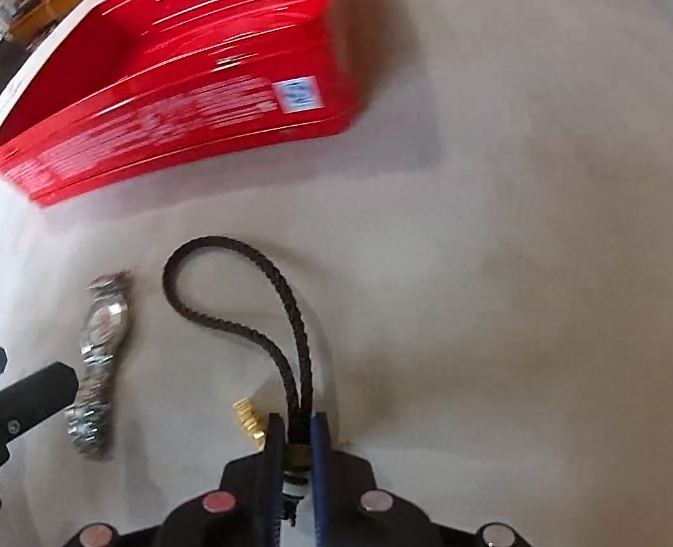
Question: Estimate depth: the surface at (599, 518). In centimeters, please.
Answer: Looks like 10.1 centimeters.

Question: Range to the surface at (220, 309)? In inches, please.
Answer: 6.7 inches from the camera.

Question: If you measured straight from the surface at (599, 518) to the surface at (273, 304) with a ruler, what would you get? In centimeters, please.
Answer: Somewhere around 16.0 centimeters.

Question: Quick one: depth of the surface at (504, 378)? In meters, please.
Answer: Estimated at 0.134 meters.

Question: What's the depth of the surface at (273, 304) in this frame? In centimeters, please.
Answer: Estimated at 16.6 centimeters.

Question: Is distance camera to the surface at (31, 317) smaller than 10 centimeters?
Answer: No

